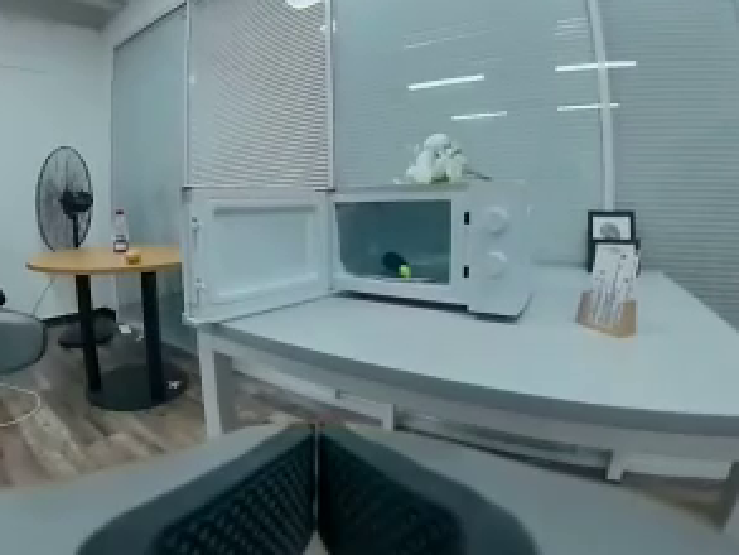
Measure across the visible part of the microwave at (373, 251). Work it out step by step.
Actual span ≈ 59.8 cm
Endpoints: (185, 256), (528, 247)
Span in the image = √((528 - 185)² + (256 - 247)²) = 343 px
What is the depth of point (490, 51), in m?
1.25
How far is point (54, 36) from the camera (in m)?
2.55
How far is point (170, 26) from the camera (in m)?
2.34
